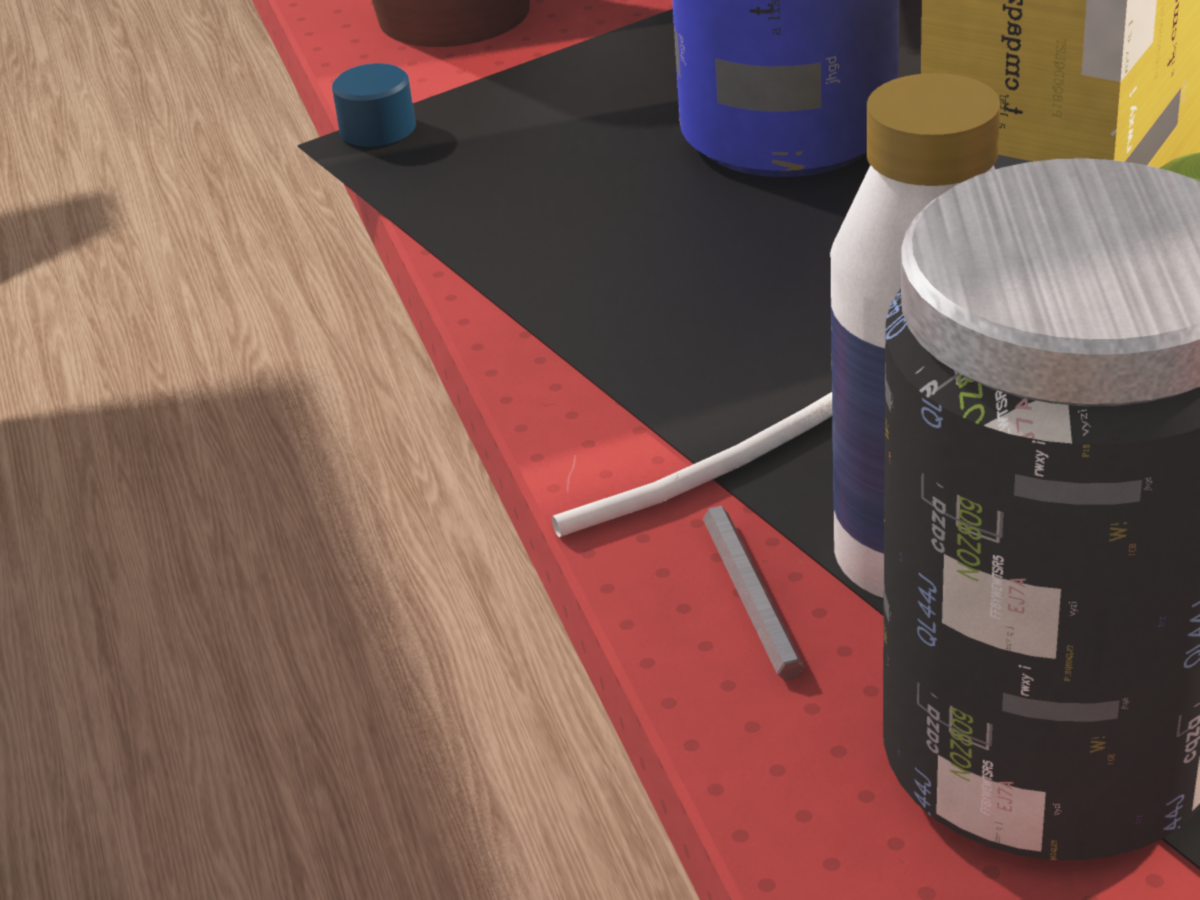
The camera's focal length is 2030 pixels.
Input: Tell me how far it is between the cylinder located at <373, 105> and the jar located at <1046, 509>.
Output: ~41 centimeters
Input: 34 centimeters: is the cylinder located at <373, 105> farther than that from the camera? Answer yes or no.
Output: Yes
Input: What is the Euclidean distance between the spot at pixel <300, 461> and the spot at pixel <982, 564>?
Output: ~150 centimeters
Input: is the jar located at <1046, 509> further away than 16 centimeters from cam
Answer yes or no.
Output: Yes
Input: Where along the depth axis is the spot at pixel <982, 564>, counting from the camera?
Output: ~40 centimeters
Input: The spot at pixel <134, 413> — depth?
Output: ~195 centimeters
